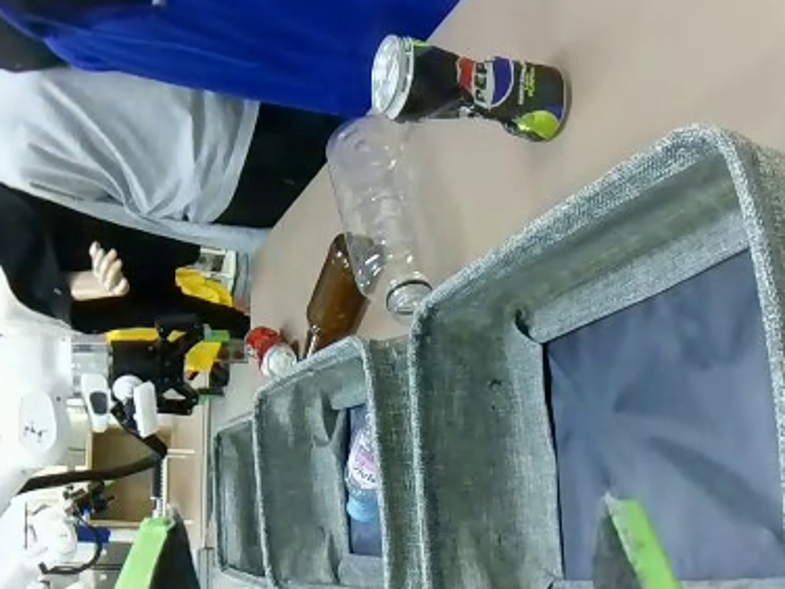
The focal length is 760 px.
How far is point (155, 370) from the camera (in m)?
0.99
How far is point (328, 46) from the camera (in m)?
0.81
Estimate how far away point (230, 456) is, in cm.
109.0
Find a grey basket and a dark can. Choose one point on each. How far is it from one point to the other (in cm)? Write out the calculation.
Grey basket: at (708, 197), depth ≈ 33.8 cm
Dark can: at (420, 82), depth ≈ 46.8 cm
Offset in the image plane ≈ 16.3 cm
Depth offset = 46.8 - 33.8 = 13.0 cm
Distance = √(offset in the image plane² + depth offset²) = √(16.3² + 13.0²) = 20.8 cm
